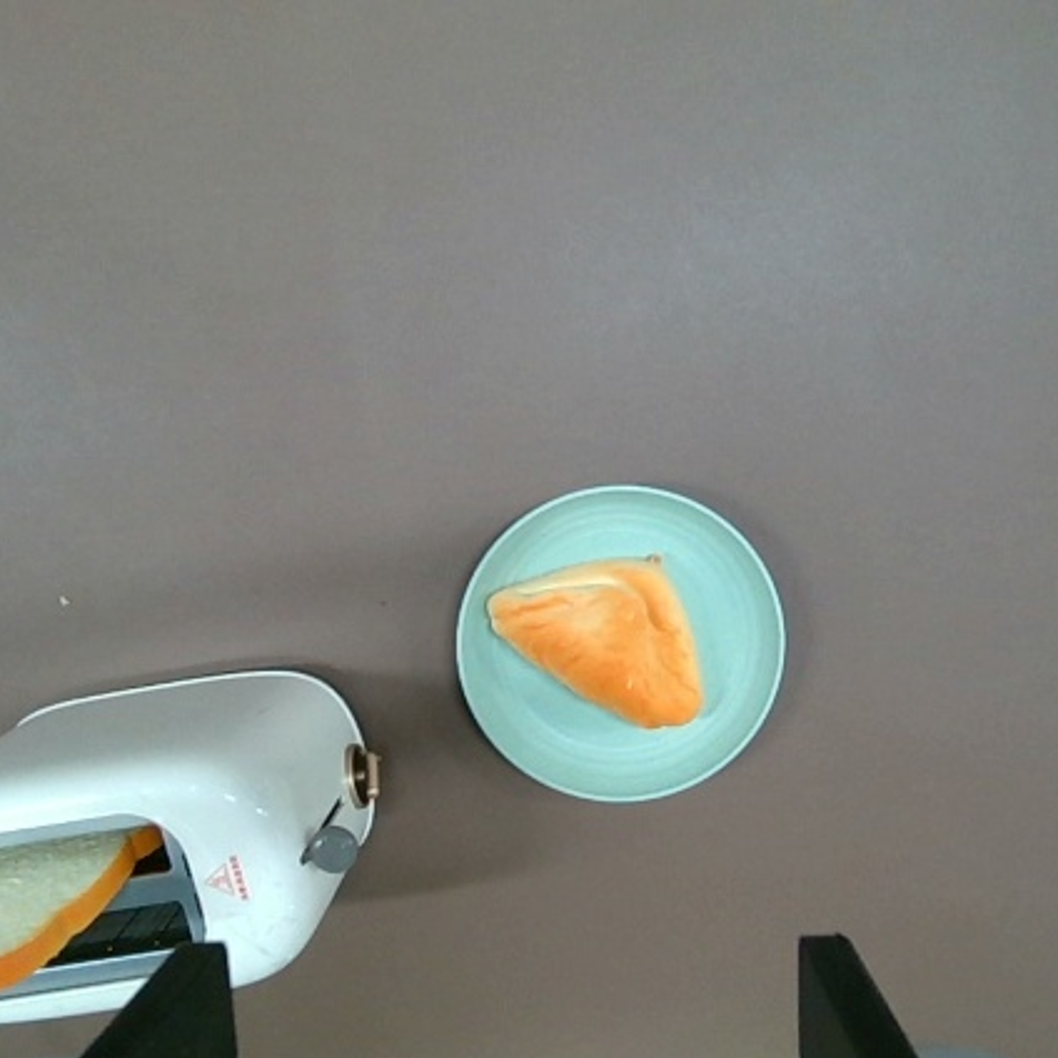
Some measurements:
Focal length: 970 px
**Which side of the toaster would you tap to send it away from the middle of the picture, left or right?
a) right
b) left**
a

**Moving sideways at a steady speed, the toaster would exit the picture quickest by heading which way, left or right?
a) left
b) right**
a

